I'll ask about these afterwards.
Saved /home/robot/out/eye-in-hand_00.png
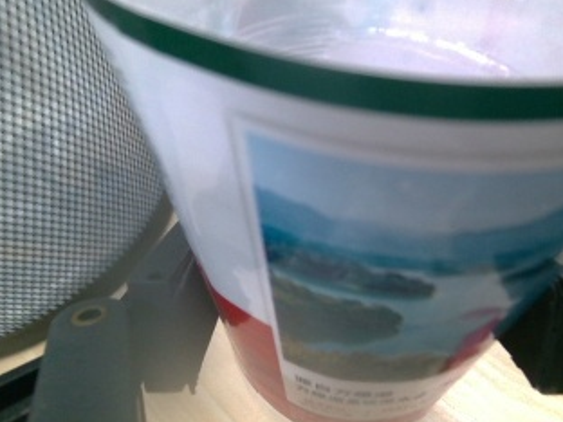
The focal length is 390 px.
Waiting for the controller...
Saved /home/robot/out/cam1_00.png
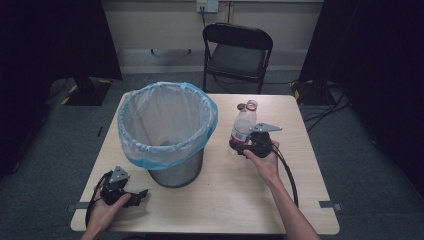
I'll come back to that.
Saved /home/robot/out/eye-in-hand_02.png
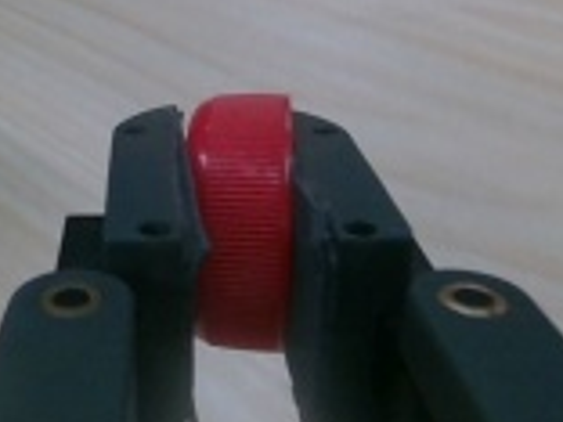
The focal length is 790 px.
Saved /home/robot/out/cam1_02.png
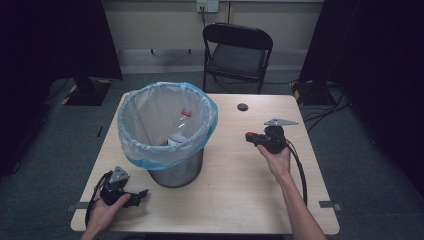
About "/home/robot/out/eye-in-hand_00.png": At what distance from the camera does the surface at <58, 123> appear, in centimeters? 17
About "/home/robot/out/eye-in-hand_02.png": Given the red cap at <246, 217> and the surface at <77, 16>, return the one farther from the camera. surface at <77, 16>
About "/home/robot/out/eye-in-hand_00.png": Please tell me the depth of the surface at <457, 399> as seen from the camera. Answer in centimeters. 15
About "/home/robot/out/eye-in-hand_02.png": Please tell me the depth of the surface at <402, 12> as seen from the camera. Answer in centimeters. 26
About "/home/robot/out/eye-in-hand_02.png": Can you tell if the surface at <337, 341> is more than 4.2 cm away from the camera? yes
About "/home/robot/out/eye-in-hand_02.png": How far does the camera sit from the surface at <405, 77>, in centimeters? 24
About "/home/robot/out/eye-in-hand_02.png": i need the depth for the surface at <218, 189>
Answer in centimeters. 9
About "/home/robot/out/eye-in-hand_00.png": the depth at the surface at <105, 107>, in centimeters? 19
